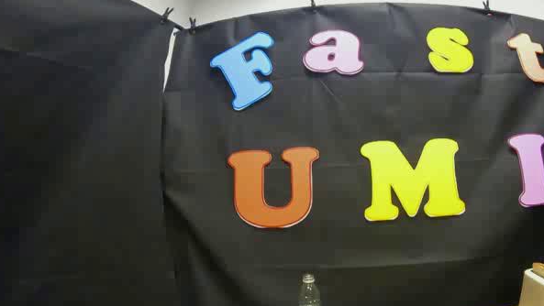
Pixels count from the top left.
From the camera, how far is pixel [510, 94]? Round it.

76 centimetres

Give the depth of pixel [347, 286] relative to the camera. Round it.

79 centimetres

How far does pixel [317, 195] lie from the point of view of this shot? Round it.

89 centimetres

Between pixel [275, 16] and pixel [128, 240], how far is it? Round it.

107 centimetres

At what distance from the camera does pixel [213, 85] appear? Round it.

107 centimetres

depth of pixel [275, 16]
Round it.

108 centimetres

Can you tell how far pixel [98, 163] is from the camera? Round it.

79 centimetres

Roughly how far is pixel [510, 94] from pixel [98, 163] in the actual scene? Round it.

137 centimetres

